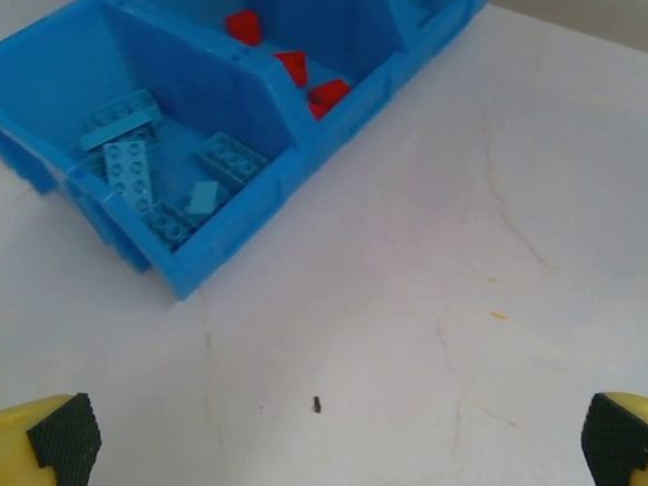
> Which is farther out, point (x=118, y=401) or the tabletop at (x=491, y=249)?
the tabletop at (x=491, y=249)
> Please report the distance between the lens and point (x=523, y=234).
about 39.6 cm
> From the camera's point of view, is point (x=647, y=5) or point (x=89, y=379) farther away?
point (x=647, y=5)
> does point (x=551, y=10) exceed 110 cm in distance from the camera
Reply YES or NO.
NO
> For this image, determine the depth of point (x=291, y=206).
about 42.2 cm
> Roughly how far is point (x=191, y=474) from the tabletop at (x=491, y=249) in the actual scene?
about 26.8 cm
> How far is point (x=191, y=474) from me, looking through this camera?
about 30.7 cm
